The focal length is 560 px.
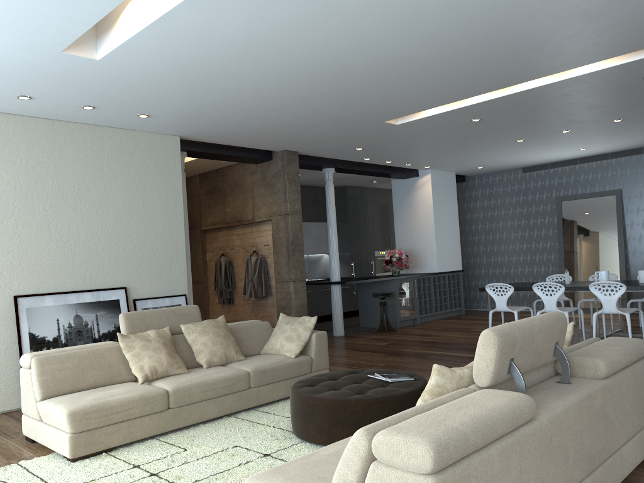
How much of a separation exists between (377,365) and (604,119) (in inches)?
181

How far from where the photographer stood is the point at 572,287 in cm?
770

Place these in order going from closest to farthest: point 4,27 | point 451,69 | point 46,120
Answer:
point 4,27 → point 451,69 → point 46,120

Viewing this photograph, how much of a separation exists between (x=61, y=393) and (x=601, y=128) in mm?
7833

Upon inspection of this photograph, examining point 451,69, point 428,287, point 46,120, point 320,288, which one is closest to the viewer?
point 451,69

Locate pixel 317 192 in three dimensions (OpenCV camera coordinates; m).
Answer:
(-0.11, -1.10, 12.61)

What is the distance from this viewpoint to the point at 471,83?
5674 millimetres

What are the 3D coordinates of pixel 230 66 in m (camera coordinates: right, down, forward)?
(-0.78, -1.49, 4.76)

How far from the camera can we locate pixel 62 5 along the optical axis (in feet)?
11.5

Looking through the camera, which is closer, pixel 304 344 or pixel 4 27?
pixel 4 27

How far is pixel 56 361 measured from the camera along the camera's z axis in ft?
14.3

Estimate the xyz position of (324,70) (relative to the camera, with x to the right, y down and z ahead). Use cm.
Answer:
(2, -154, 500)

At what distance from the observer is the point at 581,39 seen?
15.3 feet

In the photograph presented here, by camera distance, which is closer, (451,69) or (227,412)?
(227,412)

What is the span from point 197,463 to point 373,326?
7.07m

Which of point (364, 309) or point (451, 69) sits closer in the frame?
point (451, 69)

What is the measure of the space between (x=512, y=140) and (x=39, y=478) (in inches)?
303

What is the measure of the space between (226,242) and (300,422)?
19.7 ft

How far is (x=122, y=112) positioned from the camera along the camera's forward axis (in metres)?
5.90

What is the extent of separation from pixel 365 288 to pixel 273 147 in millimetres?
3671

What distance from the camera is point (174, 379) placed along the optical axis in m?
4.61

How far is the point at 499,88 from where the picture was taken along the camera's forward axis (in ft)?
19.3

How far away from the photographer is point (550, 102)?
657 centimetres
